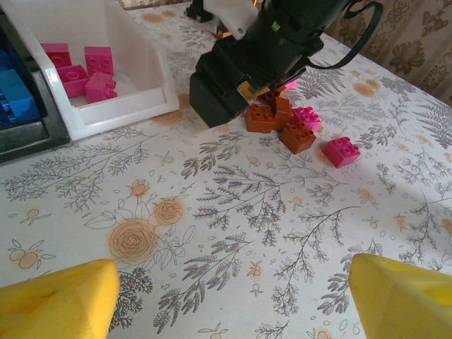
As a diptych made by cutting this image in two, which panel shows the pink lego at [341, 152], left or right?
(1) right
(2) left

(1) right

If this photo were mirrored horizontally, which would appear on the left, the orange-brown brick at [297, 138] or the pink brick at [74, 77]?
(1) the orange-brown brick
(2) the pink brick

(1) the orange-brown brick

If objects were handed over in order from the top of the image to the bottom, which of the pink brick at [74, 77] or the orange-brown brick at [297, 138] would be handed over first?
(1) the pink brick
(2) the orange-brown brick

(1) the pink brick

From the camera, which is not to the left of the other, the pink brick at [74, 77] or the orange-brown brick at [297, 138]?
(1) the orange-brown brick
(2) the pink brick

(1) the orange-brown brick

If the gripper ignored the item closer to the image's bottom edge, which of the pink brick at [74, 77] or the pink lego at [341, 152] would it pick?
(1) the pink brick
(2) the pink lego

(1) the pink brick

